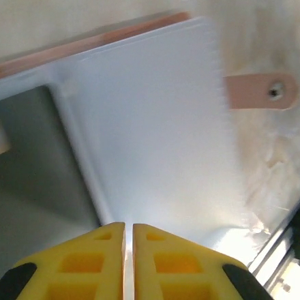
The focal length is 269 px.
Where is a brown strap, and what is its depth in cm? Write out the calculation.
Pixel: (261, 91)
Opposite edges: (227, 90), (298, 90)
Span in pixels = 298 − 227 = 71 px
Physical span ≈ 4.2 cm
Distance from the camera = focal length × physical span ÷ span in pixels = 269 × 4.2 ÷ 71 = 15.9 cm
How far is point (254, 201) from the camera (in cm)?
21.9
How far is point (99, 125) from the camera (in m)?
0.121
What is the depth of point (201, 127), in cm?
16.6
